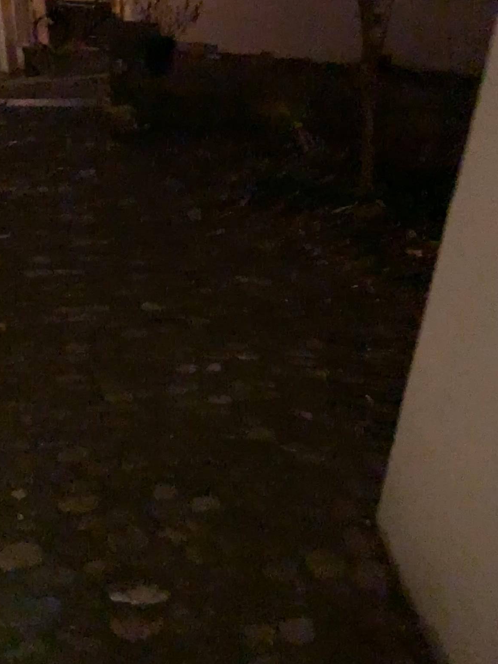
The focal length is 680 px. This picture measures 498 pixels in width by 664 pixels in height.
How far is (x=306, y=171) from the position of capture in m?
4.47

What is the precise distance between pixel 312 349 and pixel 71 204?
193 cm

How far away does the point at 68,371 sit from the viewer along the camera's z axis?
2.30 metres

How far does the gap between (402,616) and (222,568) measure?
1.37ft

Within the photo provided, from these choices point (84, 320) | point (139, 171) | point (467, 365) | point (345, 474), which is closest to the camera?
point (467, 365)

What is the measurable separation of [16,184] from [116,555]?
3046 mm

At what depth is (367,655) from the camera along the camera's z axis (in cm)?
143

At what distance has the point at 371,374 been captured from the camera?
2451mm

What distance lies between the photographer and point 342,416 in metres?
2.20

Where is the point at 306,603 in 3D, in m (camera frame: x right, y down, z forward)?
(0.13, 0.60, 1.53)

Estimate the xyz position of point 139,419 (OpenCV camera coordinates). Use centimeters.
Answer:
(-33, 27, 209)

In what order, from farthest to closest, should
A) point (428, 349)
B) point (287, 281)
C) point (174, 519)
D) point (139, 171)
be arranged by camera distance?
point (139, 171), point (287, 281), point (174, 519), point (428, 349)

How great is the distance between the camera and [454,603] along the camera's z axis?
1.31 m

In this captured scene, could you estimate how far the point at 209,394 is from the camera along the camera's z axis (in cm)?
225

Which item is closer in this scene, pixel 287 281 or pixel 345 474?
pixel 345 474

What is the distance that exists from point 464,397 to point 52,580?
38.4 inches

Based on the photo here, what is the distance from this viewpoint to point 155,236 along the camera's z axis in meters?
3.51

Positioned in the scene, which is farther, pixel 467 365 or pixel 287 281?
pixel 287 281

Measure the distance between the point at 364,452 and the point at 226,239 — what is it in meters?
1.78

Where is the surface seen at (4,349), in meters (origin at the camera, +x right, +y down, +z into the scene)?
(-0.85, 0.06, 2.40)

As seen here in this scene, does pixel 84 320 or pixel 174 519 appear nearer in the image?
pixel 174 519

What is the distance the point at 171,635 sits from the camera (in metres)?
1.43

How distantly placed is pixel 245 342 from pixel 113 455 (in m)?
0.80
